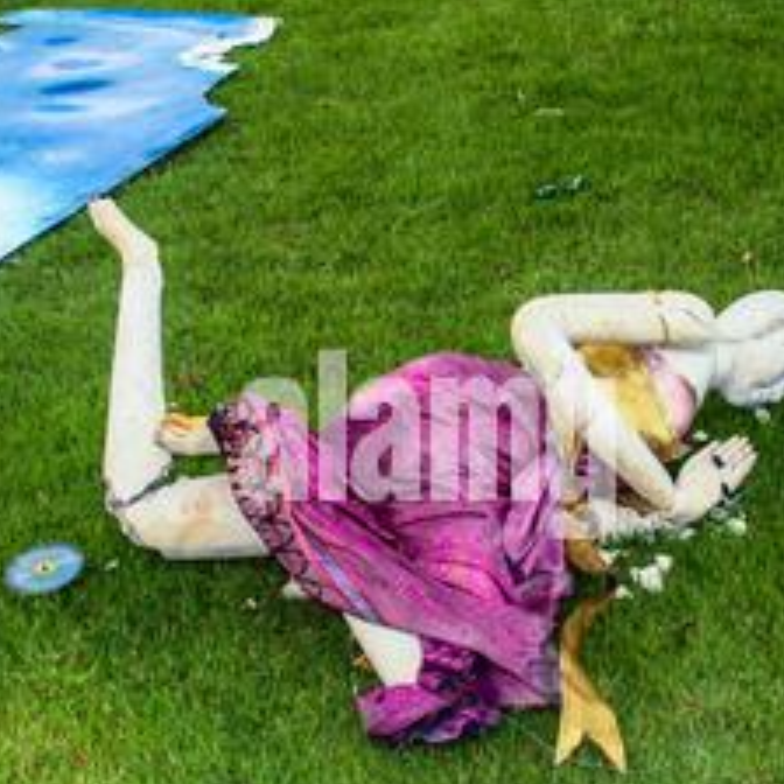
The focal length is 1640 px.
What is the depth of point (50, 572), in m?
3.229
